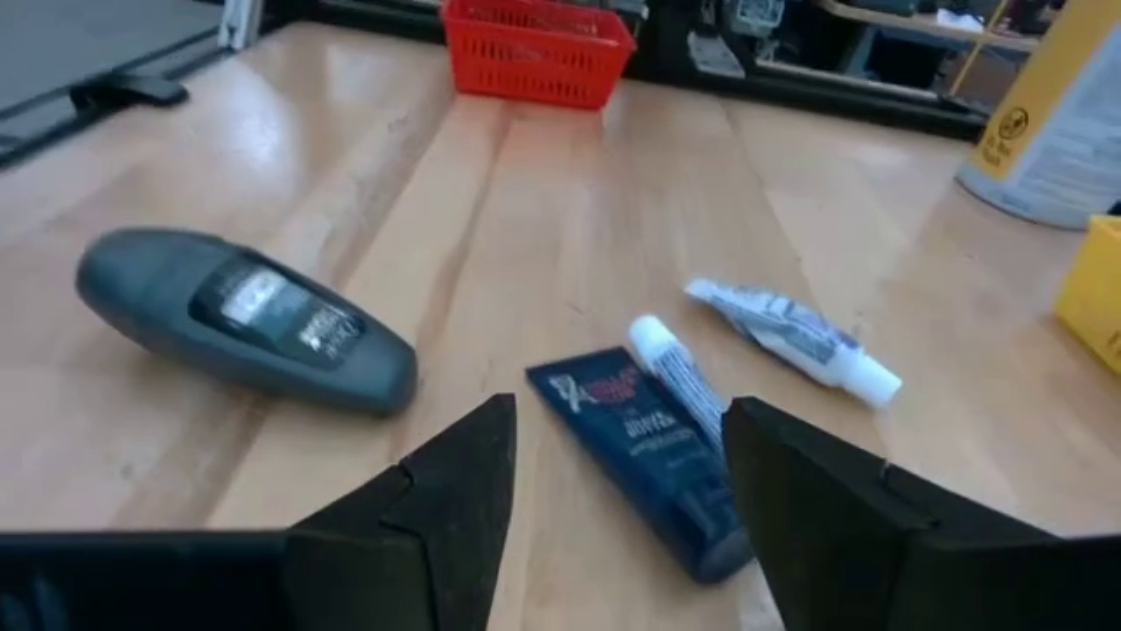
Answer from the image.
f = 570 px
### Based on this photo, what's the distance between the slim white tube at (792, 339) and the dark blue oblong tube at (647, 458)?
approx. 10.8 cm

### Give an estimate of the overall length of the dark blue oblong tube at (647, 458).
approx. 9.8 cm

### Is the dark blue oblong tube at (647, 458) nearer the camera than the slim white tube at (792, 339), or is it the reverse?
the dark blue oblong tube

